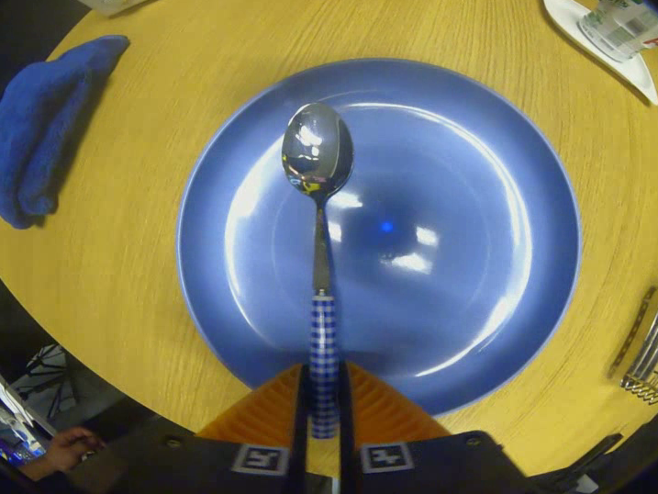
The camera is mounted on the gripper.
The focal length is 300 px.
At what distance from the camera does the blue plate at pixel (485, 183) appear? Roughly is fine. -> 0.14 m.
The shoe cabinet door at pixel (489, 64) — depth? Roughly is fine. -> Not found.
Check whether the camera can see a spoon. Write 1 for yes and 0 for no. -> 1
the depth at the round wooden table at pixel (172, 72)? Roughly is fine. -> 0.17 m.
